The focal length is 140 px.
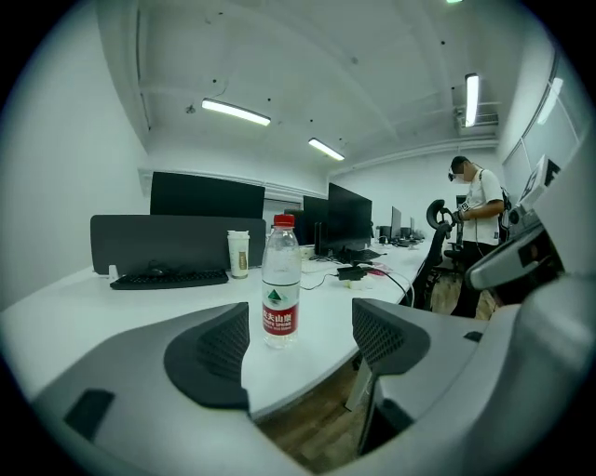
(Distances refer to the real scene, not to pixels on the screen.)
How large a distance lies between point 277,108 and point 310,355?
3393mm

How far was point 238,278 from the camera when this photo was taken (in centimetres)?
52.9

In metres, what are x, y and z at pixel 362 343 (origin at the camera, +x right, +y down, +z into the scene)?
(0.037, 0.064, 0.068)

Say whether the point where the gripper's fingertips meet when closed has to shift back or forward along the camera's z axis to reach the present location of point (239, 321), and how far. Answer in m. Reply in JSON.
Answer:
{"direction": "back", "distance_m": 0.037}

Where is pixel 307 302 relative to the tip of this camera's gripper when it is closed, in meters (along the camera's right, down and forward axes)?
(0.012, 0.134, 0.266)

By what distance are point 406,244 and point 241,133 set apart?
3899 millimetres

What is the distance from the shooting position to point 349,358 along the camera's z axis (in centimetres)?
19.5

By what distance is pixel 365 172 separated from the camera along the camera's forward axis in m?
3.615

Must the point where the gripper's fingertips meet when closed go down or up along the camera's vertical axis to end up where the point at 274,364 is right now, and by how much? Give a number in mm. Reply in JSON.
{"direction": "down", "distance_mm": 142}

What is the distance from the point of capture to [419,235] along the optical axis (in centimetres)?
262.9

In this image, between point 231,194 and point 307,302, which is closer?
point 307,302

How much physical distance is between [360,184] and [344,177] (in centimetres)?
66.7

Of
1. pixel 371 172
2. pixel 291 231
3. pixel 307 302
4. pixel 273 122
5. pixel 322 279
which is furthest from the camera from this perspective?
pixel 371 172

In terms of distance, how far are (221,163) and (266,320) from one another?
3413mm

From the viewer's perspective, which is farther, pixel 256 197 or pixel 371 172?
pixel 371 172

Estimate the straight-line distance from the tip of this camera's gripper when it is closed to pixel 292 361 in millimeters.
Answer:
159

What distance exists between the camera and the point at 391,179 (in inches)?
121.41

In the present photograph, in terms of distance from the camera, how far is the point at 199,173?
2335 mm

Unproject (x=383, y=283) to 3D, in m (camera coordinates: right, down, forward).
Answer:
(0.327, 0.185, 0.497)

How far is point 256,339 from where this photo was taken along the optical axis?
0.724ft

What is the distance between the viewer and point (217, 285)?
1.441ft

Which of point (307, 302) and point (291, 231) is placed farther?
point (307, 302)

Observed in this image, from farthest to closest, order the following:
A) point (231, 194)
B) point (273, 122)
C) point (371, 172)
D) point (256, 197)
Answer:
point (371, 172) > point (273, 122) > point (256, 197) > point (231, 194)

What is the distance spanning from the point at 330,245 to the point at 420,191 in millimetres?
3326

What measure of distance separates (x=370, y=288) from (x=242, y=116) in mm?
2779

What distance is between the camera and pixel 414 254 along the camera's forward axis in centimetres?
103.9

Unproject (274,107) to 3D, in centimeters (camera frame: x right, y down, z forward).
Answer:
(-51.0, -251.8, 214.1)
